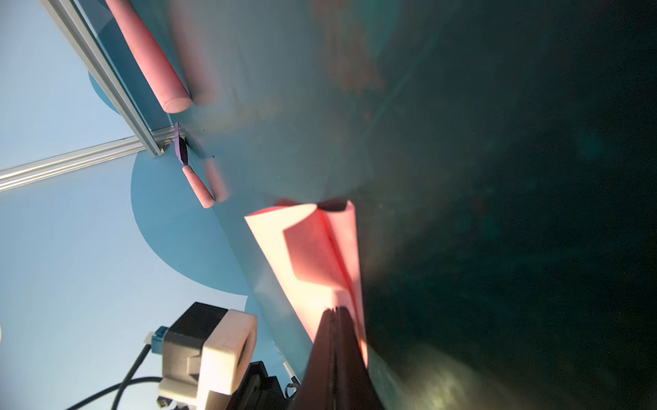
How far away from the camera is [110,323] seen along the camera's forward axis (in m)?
0.623

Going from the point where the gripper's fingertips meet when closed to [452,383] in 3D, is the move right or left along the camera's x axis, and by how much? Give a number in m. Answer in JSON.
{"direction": "right", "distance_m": 0.029}

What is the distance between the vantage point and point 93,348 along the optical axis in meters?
0.601

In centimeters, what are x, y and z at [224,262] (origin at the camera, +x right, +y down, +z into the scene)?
(-35.1, 22.3, 75.6)

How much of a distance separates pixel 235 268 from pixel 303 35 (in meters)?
0.827

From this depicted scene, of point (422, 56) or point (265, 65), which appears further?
point (265, 65)

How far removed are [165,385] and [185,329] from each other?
3.3 cm

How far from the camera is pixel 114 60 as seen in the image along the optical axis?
16.74 inches

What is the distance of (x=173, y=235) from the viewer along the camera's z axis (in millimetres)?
722

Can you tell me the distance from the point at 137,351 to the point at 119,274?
0.664 feet

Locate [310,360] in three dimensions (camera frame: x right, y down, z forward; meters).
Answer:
(-0.006, 0.047, 0.068)

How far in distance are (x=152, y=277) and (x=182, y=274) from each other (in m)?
0.076

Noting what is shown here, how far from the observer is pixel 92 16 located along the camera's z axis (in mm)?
375

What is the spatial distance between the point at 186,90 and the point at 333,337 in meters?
0.239

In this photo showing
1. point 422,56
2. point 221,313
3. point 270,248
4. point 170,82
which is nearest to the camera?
point 422,56

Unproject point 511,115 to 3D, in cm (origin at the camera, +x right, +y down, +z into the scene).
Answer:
(2.0, -0.8, 2.6)

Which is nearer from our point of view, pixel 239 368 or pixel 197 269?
pixel 239 368

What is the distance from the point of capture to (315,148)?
0.064m

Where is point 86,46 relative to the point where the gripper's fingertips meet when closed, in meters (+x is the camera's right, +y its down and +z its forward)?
(-0.379, -0.259, 0.262)

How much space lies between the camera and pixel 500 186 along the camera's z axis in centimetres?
3.0

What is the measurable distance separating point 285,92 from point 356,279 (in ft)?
0.189

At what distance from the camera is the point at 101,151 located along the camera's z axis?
683 mm

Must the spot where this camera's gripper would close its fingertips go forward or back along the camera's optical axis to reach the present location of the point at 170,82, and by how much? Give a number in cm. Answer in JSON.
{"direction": "forward", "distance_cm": 10.9}

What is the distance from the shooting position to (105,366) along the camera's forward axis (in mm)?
602

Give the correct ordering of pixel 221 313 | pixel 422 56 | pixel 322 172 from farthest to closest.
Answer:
1. pixel 221 313
2. pixel 322 172
3. pixel 422 56

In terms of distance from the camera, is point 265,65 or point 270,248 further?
point 270,248

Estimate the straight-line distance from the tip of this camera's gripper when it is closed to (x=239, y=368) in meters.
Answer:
0.088
